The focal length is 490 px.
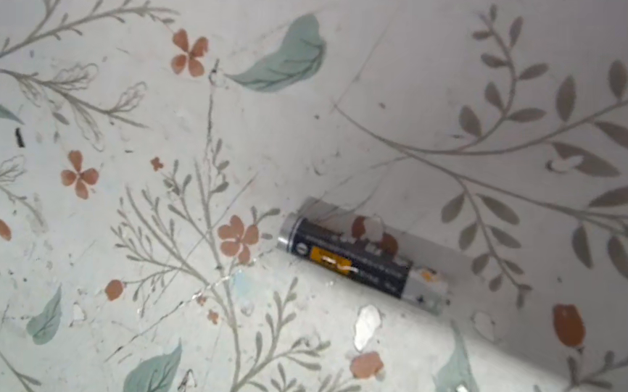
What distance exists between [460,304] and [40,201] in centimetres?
13.4

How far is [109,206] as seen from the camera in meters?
0.150

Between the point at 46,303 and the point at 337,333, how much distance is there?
0.105m

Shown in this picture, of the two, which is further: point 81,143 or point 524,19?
point 81,143

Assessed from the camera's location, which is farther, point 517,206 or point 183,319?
point 183,319

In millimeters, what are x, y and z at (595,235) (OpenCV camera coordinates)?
(60, 8, 107)

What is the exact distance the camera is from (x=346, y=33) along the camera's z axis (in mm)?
116

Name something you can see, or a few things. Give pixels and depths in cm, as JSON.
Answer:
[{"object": "small dark silver-ended cylindrical battery", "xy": [362, 258], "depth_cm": 11.7}]

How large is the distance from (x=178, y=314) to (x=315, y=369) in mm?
45

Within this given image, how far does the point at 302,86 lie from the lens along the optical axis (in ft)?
0.401

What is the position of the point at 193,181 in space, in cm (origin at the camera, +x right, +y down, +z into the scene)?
(-3.5, -0.4, 13.8)

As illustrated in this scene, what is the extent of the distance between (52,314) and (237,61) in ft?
0.357

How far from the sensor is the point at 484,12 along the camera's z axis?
4.15 inches

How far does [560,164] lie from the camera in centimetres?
10.7

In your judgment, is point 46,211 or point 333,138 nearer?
point 333,138

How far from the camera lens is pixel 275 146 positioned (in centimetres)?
12.8

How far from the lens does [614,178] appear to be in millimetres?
104

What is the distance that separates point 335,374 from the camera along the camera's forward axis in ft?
0.444
